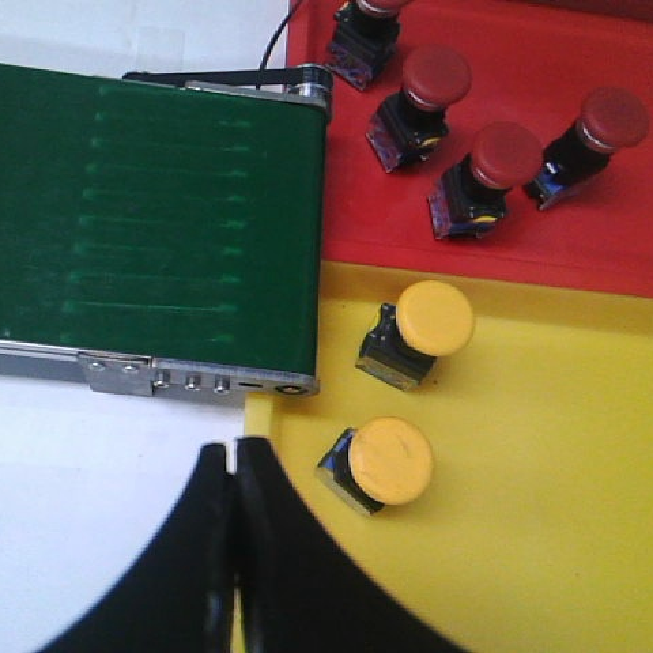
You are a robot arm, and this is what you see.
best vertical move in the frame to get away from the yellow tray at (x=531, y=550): up
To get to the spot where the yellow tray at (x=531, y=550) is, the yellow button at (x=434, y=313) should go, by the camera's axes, 0.063 meters to the right, 0.126 meters down and 0.040 meters forward.
